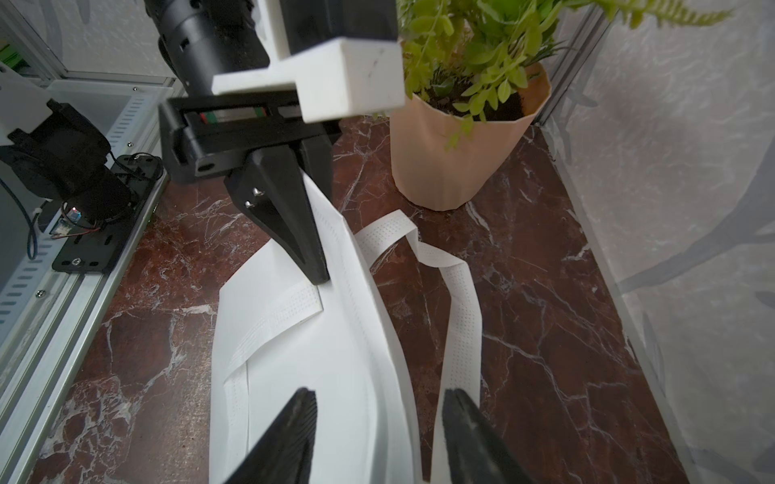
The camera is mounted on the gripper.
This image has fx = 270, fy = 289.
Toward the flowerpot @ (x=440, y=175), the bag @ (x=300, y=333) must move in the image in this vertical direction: up.
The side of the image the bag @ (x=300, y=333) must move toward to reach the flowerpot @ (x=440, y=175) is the right.
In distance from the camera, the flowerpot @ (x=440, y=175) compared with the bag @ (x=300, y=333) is farther.
